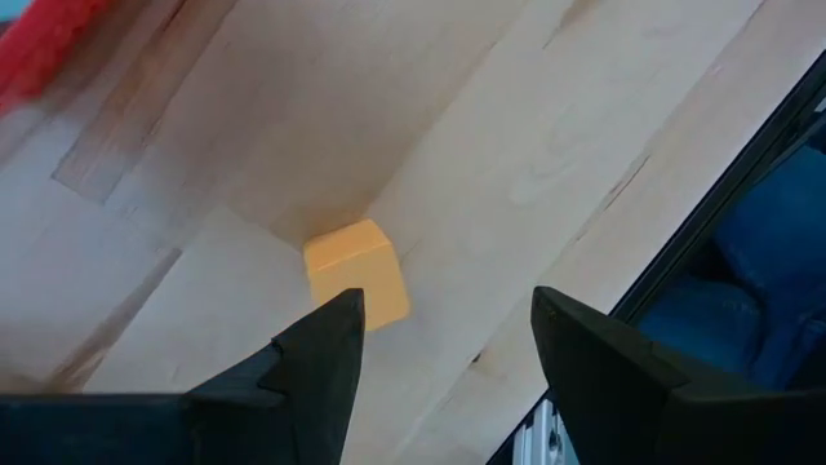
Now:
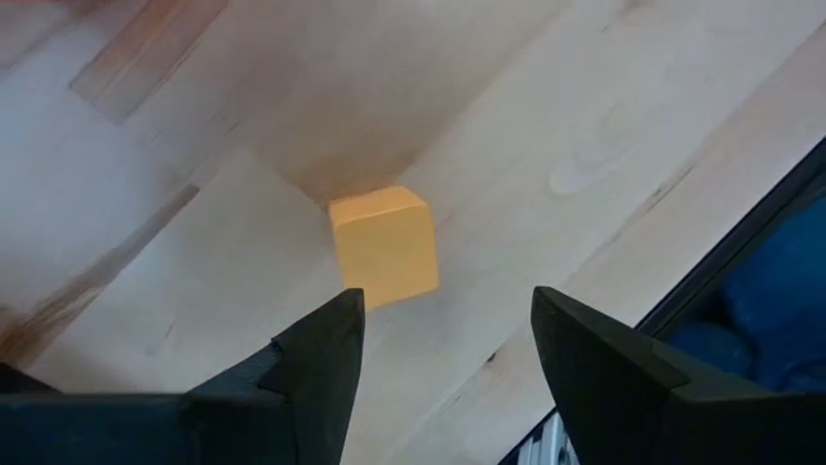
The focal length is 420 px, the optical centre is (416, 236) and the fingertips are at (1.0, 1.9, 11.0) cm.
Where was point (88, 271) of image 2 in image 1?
[93, 337]
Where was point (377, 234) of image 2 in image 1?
[345, 276]
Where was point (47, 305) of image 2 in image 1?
[62, 370]
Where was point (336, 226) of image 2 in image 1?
[309, 268]
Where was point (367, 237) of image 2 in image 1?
[336, 280]
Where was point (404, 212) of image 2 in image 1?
[368, 253]
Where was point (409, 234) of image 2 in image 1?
[375, 271]
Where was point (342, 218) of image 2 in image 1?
[312, 266]
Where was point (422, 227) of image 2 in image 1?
[387, 263]
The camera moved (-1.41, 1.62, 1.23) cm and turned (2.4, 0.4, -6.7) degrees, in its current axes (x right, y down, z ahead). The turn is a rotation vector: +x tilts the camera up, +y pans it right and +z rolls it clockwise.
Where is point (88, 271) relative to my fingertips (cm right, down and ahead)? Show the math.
In image 1: (93, 337)
Lens distortion: small
Without the rotation = (93, 337) rotated by (-2.4, -0.4, 6.7) degrees = (75, 317)
Shift in y = 317 - 271 = 46 px
Pixels from centre = 317 - 236 = 81 px
Depth = (focal length * move down - pixels from centre * move ahead) / shift = (420 * 1.62 - 81 * 1.23) / 46 = (680.4 - 99.63) / 46 = 580.77 / 46 = 12.6 cm
Right of the camera: about -10.0 cm
Down from the camera: about 1.1 cm
From the fingertips = (right, down, depth) - fingertips = (-10.0, 1.1, 12.6) - (1.0, 1.9, 11.0) = (-11.0, -0.8, 1.6) cm
Between the fingers? no
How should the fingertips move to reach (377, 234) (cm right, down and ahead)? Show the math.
In image 1: (345, 276)
Lens distortion: small
Without the rotation = (345, 276) rotated by (-2.4, -0.4, 6.7) degrees = (336, 285)
Shift in y = 285 - 234 = 51 px
Pixels from centre = 285 - 236 = 49 px
Depth = (focal length * move down - pixels from centre * move ahead) / shift = (420 * 1.62 - 49 * 1.23) / 51 = (680.4 - 60.27) / 51 = 620.13 / 51 = 12.2 cm
Right of the camera = (x - centre x) * depth / focal length = (377 - 416) * 12.2 / 420 = -1.1 cm
Down from the camera = (y - centre y) * depth / focal length = (234 - 236) * 12.2 / 420 = -0.1 cm
From the fingertips = (right, down, depth) - fingertips = (-1.1, -0.1, 12.2) - (1.0, 1.9, 11.0) = (-2.1, -2.0, 1.2) cm
Between the fingers? no
